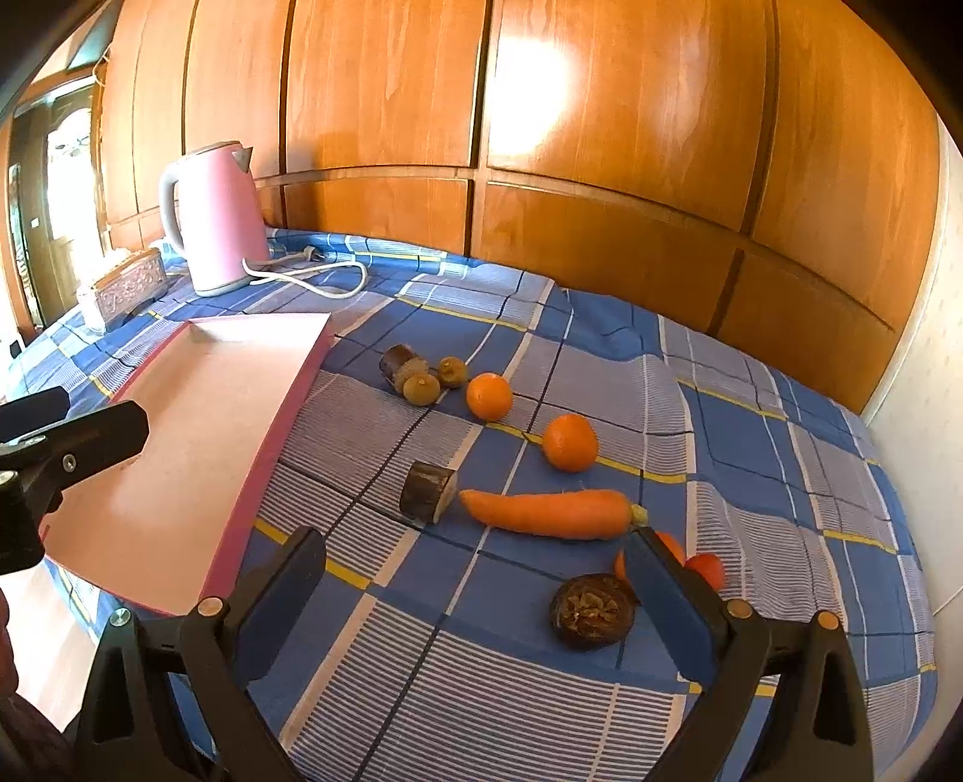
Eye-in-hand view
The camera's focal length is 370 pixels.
What horizontal direction, left or right, takes the pink-rimmed shallow box at 218,378 to the carrot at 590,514 in this picture?

right

From what you can see on screen, is the pink-rimmed shallow box at 218,378 up or down from the red tomato at 710,560?

up

Please say whether the red tomato at 710,560 appears left or right of the pink kettle in the photo.

right

